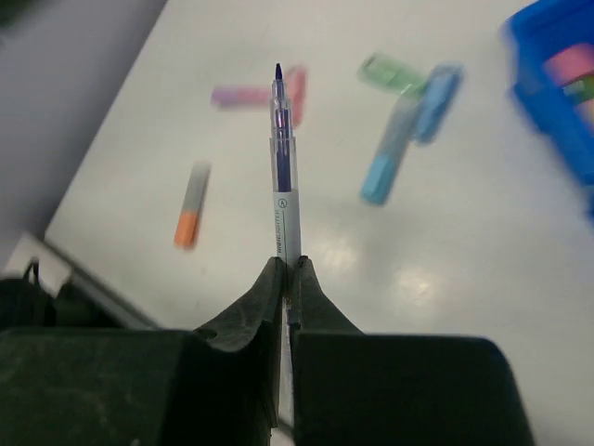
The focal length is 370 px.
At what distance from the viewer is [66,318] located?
452mm

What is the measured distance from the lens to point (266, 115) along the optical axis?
18.69 inches

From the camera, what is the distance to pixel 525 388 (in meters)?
0.263

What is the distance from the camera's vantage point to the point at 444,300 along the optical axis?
1.009 ft

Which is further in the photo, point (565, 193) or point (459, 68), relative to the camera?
point (459, 68)

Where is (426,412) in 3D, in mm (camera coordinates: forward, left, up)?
(29, -10, -16)

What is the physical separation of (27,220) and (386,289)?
0.673 metres

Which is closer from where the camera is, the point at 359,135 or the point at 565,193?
the point at 565,193

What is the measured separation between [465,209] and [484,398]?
12.59 inches

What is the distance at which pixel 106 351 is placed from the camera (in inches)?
1.29

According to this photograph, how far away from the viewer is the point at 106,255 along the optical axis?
54.2 centimetres

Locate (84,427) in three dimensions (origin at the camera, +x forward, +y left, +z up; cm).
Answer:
(2.9, 1.8, -1.7)

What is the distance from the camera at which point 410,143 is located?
14.47 inches

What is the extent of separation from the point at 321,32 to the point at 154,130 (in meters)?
0.303

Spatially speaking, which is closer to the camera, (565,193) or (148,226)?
(565,193)

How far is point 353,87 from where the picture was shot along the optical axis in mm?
424

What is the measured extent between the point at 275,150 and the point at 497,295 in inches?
9.50

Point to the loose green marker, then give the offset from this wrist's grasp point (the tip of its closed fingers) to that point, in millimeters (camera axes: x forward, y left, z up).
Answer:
[390,72], offset (243, -98, 178)
